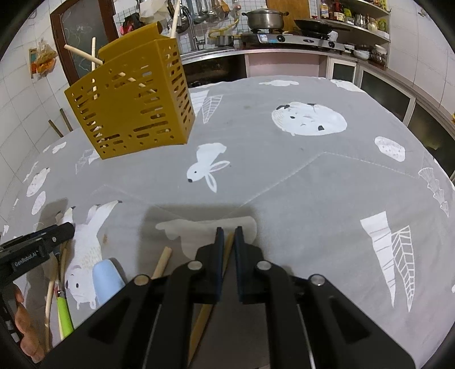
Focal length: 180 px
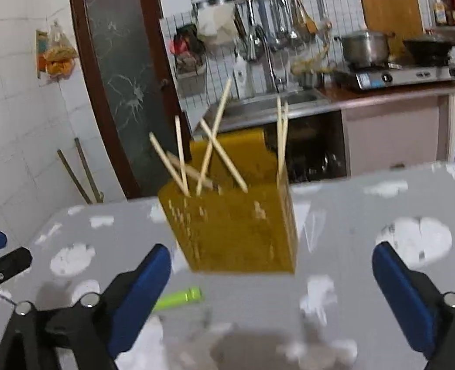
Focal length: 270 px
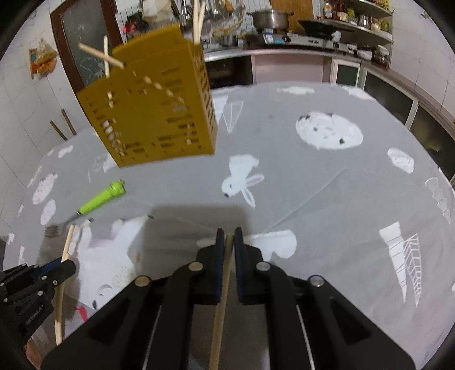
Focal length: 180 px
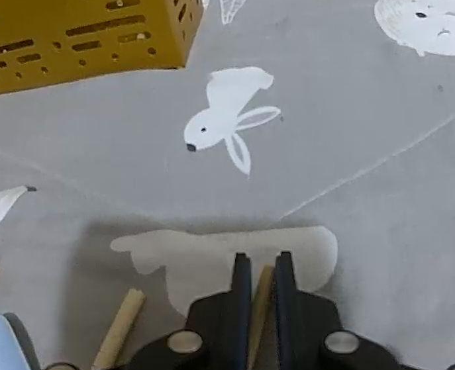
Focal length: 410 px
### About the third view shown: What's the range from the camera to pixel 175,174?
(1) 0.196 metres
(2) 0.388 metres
1

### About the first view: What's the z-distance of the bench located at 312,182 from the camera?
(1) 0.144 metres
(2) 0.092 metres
1

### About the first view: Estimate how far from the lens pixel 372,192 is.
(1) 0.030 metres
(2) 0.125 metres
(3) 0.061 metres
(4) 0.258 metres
2

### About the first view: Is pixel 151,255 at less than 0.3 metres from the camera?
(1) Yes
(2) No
1

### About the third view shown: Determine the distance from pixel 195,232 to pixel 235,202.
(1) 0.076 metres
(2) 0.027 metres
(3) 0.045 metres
3

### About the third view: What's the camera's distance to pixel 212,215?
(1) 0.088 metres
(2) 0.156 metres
2

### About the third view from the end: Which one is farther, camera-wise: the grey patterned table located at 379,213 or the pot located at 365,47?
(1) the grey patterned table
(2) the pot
2

